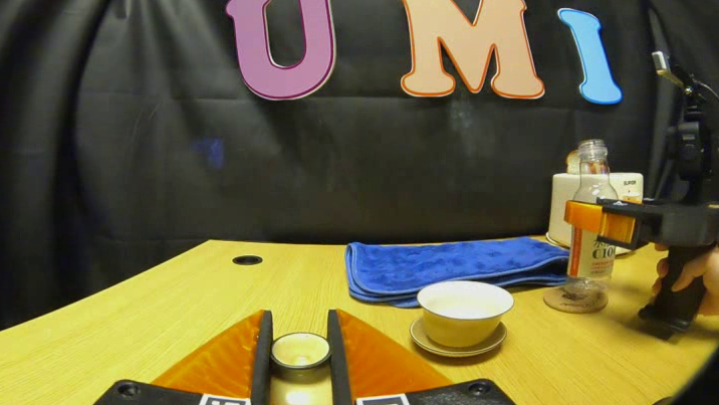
Query: Need depth of the spot at pixel column 121, row 33 from the camera. In metres, please. Leave out the unit.
Result: 0.466
Query: depth from camera for the folded blue cloth seen at column 452, row 266
In metres, please. Leave out the unit.
Result: 0.421
Query: does the teacup lid seen at column 300, row 399 sit further than 0.07 m away from the lens
Result: yes
Query: Estimate the camera's range to the wooden table seen at column 110, row 329. In metres, please. Leave out the unit.
Result: 0.230
Query: Given the spot at pixel column 203, row 315 and the spot at pixel column 69, row 87, return the one farther from the camera.
Result: spot at pixel column 69, row 87
Query: Now find how far the folded blue cloth seen at column 452, row 266 is from the wooden table seen at column 110, row 329. In metres, please. Leave out the unit.
Result: 0.419
Query: What's the 3D distance the spot at pixel column 107, row 376 to the teacup lid seen at column 300, row 399? In metres, please. Leave out the unit.
Result: 0.189
Query: Given the spot at pixel column 409, row 248 and the spot at pixel column 339, row 95, return the one closer to the camera.
Result: spot at pixel column 409, row 248
